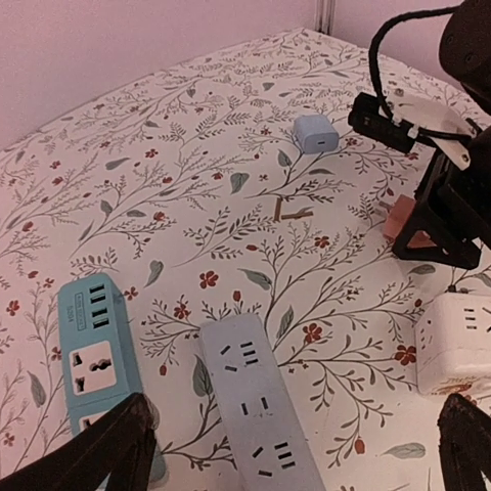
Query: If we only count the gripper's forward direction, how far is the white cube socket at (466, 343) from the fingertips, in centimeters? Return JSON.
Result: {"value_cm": 9}
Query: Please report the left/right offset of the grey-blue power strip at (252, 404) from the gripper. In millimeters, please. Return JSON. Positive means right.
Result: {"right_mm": -27}
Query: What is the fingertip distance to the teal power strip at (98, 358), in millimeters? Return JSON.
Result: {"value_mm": 175}
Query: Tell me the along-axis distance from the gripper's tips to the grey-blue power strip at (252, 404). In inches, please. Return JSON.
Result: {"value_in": 3}
